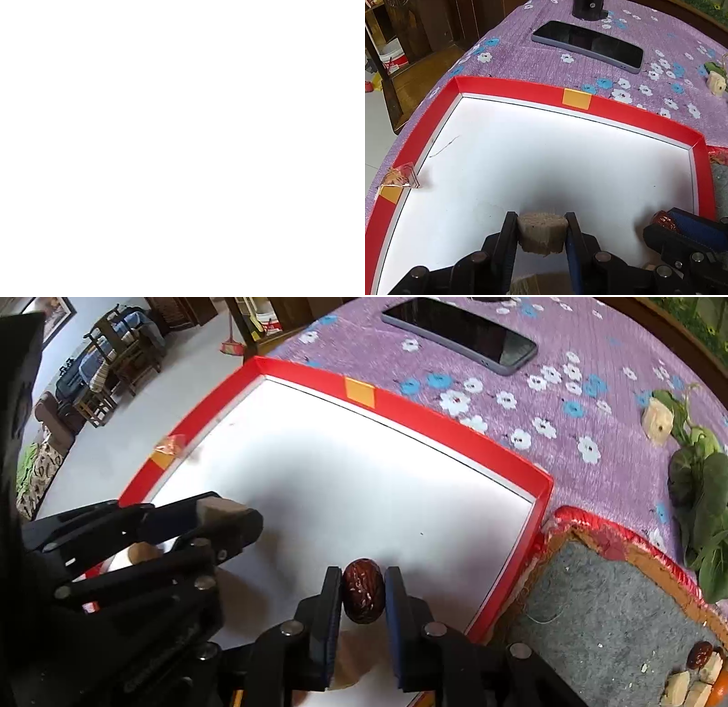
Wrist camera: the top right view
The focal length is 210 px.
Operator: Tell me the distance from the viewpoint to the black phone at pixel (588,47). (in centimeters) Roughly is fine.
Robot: I'd say 26cm.
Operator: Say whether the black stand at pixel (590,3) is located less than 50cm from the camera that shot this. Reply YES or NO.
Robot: YES
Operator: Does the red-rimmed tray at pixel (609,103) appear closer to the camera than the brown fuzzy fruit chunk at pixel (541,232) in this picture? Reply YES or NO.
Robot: NO
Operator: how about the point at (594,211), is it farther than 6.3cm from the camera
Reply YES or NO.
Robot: YES
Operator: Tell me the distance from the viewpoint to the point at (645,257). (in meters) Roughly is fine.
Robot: Approximately 0.13m.
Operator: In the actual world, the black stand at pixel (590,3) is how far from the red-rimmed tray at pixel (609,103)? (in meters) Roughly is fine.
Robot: roughly 0.27m
